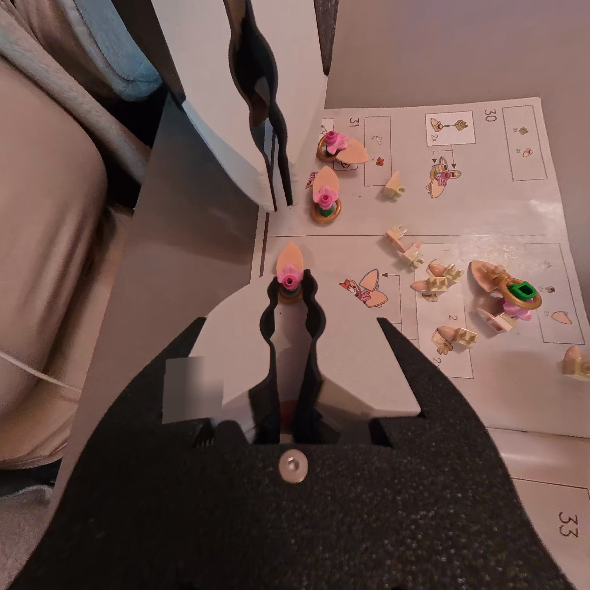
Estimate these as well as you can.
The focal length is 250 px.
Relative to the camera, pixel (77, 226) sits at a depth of 0.181 m.
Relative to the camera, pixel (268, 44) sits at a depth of 0.102 m.
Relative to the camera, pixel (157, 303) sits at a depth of 0.160 m.
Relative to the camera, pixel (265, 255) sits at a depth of 0.159 m.
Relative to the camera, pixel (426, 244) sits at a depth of 0.146 m.
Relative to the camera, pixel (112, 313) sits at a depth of 0.163 m.
